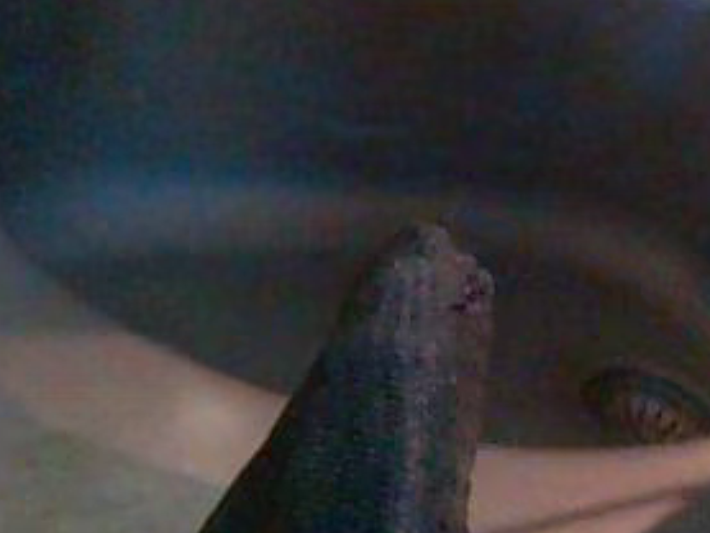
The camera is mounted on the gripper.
- estimated depth of the spot at pixel (132, 260) (millimeters): 518
- straight-line distance the spot at pixel (132, 260) to the spot at pixel (306, 508) (millimeters): 461
- range to the spot at pixel (595, 411) (millimeters): 548
- measured depth of the spot at pixel (657, 265) (millimeters): 634
- measured depth of the spot at pixel (229, 206) (millimeters): 554
- depth of the spot at pixel (175, 431) (millimeters): 176
